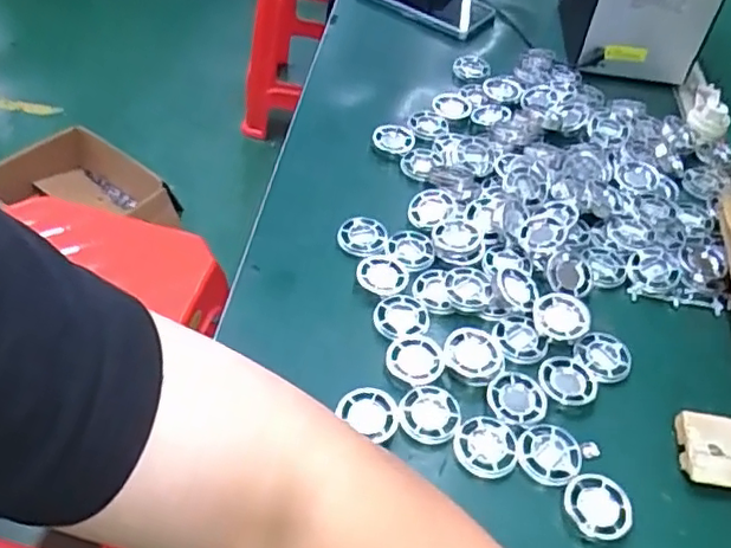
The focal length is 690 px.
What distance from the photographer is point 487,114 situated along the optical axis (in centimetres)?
68.3

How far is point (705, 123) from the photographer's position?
725 mm

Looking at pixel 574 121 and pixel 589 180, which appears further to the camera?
pixel 574 121

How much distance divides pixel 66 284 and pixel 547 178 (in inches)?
17.54

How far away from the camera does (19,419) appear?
0.234 meters

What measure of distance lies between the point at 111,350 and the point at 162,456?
0.145ft

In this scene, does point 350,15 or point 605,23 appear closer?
point 605,23

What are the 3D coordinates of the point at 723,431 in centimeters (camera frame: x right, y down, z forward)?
(23.3, 10.2, 45.9)

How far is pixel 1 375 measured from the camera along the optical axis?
0.233 metres

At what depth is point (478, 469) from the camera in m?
0.437

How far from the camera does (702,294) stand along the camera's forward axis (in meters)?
0.555

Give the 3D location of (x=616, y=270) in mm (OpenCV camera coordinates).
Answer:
(203, -3, 561)

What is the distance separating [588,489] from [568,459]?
0.83 inches

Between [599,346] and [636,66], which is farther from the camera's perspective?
[636,66]

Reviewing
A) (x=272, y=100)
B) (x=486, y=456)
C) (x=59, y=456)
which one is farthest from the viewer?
(x=272, y=100)

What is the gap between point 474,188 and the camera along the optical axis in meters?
0.598

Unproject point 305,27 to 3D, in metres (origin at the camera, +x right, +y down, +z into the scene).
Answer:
(-0.165, -0.681, 1.886)

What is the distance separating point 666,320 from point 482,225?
16.0cm

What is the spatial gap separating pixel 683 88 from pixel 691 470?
1.662 ft

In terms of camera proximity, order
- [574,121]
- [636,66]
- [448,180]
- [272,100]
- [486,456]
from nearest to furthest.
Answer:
[486,456] < [448,180] < [574,121] < [636,66] < [272,100]

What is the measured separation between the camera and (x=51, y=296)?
10.06 inches

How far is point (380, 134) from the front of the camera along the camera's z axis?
0.636 m

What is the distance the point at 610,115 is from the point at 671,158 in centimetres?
7.1
